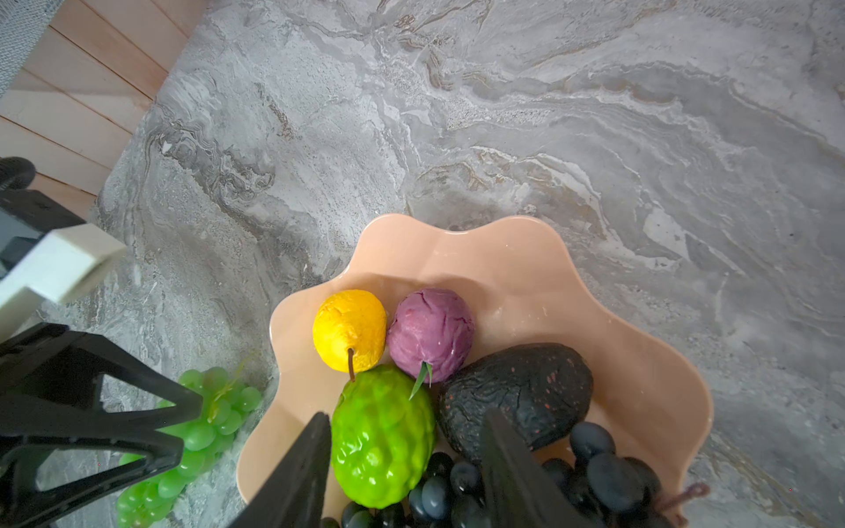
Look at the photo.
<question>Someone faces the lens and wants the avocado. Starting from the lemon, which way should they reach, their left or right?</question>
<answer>left</answer>
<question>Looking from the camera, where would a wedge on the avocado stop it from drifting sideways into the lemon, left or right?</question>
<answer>left</answer>
